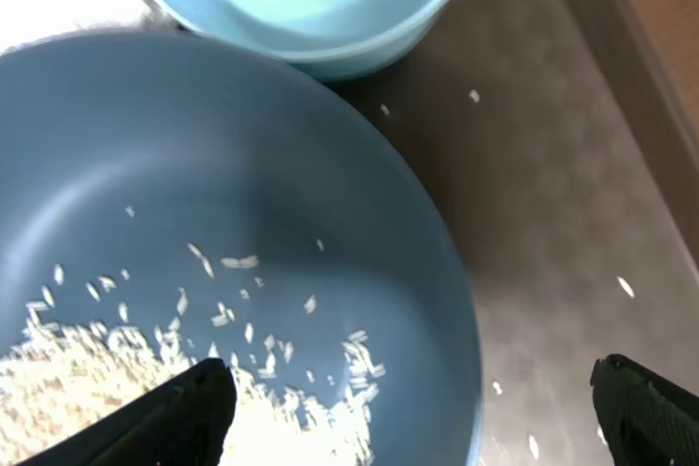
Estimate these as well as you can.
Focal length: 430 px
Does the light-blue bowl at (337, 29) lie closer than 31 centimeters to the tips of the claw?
Yes.
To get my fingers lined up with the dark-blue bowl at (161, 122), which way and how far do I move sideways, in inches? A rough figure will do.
3 inches left.
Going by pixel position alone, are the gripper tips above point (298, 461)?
Yes.
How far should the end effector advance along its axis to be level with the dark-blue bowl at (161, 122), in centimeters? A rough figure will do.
8 centimeters.
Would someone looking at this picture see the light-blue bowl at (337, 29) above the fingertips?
Yes.
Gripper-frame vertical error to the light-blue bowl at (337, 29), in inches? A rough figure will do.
3 inches up.
